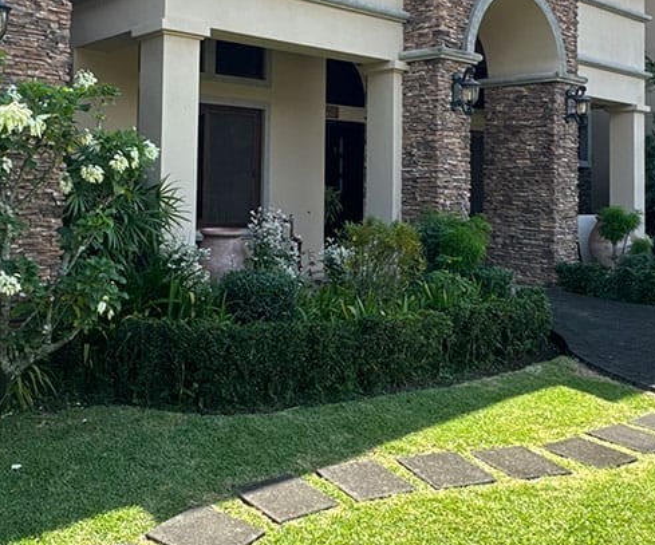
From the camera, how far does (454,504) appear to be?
4388mm

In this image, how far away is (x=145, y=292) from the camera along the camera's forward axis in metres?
6.20

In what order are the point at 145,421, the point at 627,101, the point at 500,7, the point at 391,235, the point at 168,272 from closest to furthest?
the point at 145,421
the point at 168,272
the point at 391,235
the point at 500,7
the point at 627,101

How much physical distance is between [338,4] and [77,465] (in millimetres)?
6483

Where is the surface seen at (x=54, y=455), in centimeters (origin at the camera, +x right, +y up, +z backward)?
(-187, -121, -449)

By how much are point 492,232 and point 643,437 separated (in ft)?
21.9

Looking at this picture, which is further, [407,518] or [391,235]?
[391,235]

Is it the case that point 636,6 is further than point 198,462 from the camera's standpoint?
Yes

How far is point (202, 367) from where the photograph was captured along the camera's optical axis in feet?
18.5

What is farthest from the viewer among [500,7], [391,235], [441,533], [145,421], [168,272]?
[500,7]

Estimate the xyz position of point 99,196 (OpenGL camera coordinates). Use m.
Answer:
(-2.02, 0.67, -5.56)

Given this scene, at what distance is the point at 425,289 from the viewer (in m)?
7.81

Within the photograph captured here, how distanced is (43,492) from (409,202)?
6.81 meters

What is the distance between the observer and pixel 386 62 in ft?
30.3

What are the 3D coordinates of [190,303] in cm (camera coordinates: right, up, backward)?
(-130, -26, -613)

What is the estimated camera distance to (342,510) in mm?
4170

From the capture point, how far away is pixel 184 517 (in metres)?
3.89

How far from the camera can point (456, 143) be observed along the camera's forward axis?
979cm

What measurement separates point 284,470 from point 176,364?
147cm

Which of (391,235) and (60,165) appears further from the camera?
(391,235)

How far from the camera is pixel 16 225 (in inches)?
191

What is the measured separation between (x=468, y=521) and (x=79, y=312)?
3023 millimetres

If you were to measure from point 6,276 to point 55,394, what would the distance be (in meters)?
1.37
